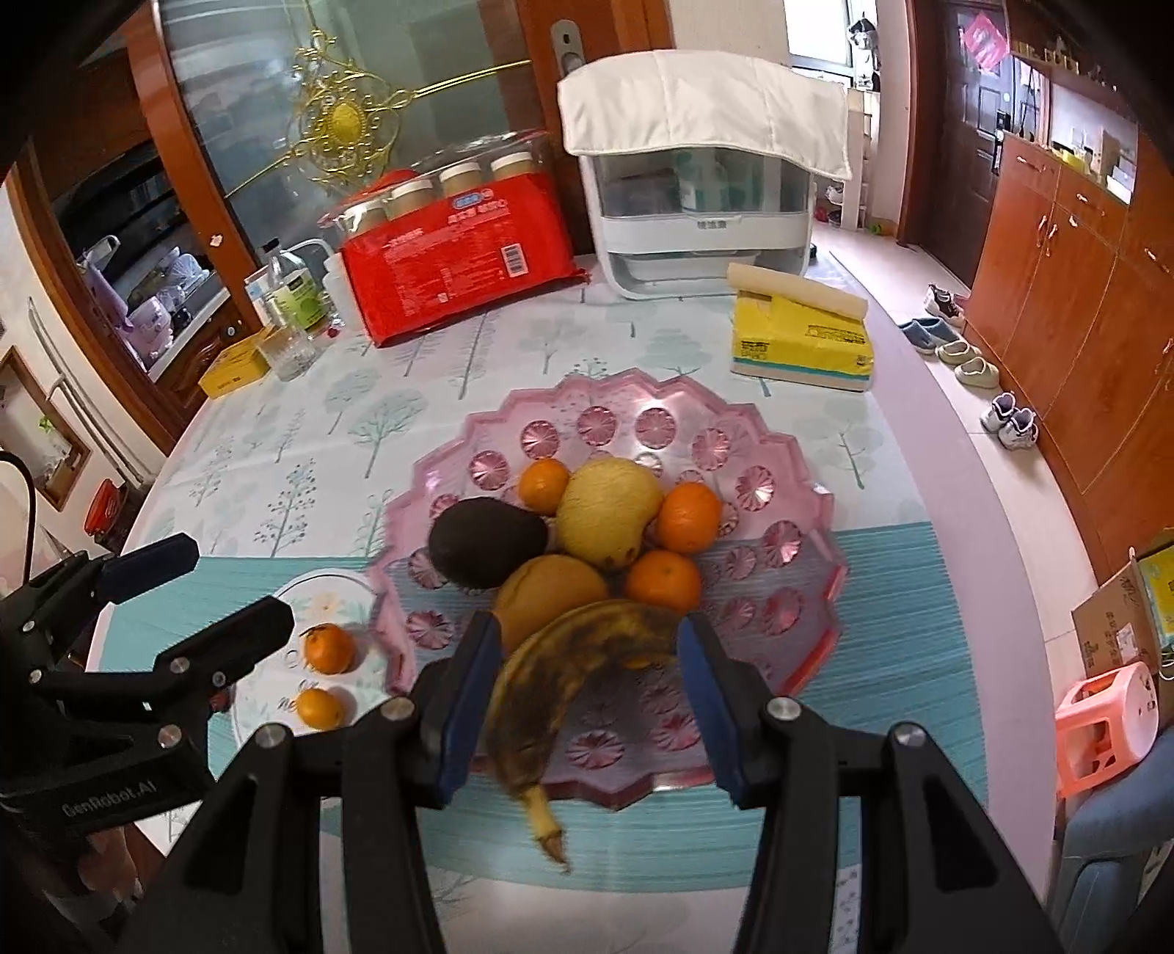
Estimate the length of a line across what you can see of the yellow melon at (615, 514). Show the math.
True size ≈ 5.3 cm
Endpoints: (563, 491), (646, 528)
Apparent size = √((646 − 563)² + (528 − 491)²) = 91 px
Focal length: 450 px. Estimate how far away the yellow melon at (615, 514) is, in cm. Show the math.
Depth = focal length × true size ÷ apparent size = 450 × 5.3 ÷ 91 = 26.2 cm
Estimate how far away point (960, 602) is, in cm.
23.6
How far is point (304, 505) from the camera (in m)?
0.396
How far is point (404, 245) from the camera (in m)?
0.453
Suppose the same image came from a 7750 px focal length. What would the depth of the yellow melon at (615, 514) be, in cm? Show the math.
Depth = focal length × true size ÷ apparent size = 7750 × 5.3 ÷ 91 = 451.4 cm
